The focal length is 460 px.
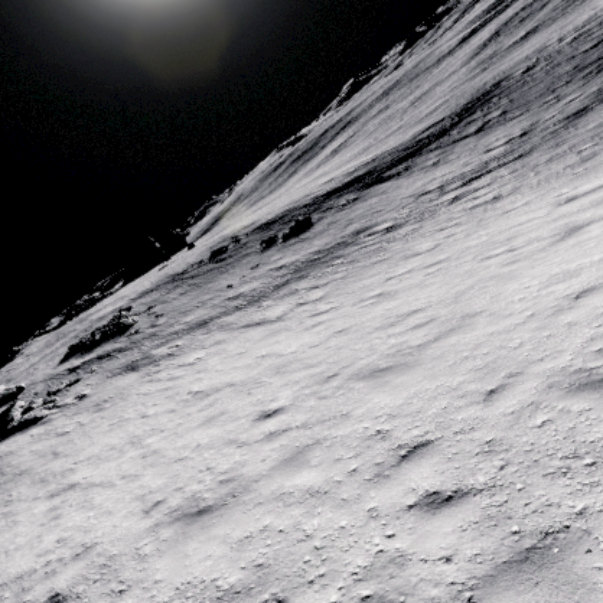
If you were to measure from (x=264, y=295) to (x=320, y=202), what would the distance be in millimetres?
18358

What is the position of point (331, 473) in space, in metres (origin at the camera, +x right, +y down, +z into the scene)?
(0.37, 2.36, 6.44)

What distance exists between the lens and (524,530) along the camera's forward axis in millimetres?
4140

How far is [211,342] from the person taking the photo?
19.1m

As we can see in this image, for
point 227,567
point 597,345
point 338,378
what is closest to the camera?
point 227,567

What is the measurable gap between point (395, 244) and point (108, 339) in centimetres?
1859

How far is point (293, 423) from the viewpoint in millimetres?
8670

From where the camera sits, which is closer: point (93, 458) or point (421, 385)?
point (421, 385)

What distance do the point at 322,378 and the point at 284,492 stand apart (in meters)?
3.82

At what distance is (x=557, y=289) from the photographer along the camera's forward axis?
342 inches

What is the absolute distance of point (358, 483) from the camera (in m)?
5.88

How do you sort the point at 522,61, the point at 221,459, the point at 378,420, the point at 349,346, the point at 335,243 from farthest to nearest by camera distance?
the point at 522,61
the point at 335,243
the point at 349,346
the point at 221,459
the point at 378,420

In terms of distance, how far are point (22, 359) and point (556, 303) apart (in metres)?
46.8

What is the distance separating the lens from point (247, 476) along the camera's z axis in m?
7.55

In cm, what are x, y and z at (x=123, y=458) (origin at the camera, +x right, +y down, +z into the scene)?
(-452, 393, 1127)

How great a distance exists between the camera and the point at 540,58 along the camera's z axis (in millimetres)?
37524

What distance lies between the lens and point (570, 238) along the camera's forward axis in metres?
11.1

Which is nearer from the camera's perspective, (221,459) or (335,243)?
(221,459)

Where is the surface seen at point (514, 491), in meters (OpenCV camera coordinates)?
(1.98, 1.79, 4.59)

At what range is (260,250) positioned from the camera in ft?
113

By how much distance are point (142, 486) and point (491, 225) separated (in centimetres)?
1346

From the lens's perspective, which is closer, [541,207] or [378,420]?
[378,420]

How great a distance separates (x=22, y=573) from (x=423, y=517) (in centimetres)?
743
